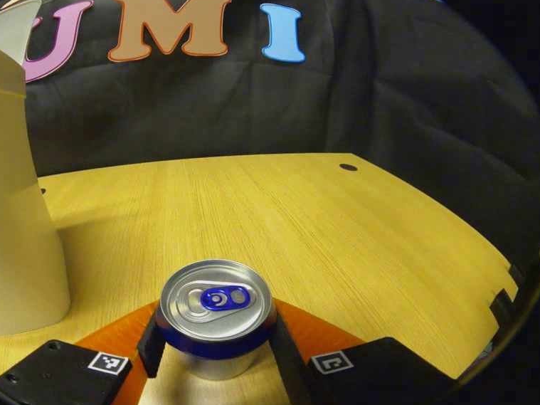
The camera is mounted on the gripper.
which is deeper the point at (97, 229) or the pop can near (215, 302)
point at (97, 229)

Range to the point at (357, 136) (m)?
0.769

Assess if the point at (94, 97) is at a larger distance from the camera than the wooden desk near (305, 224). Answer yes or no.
yes

